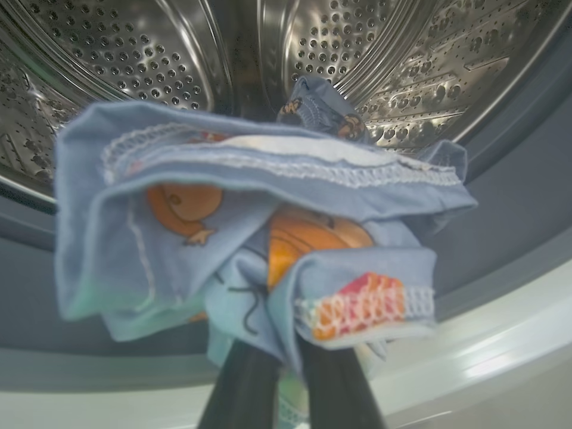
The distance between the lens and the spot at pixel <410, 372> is 17.6cm.
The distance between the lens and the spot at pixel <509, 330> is 15.3cm.
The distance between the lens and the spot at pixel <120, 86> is 33.4cm.
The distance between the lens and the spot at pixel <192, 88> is 35.8cm.
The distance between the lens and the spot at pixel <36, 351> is 10.8cm.
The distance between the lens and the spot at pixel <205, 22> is 31.4cm.
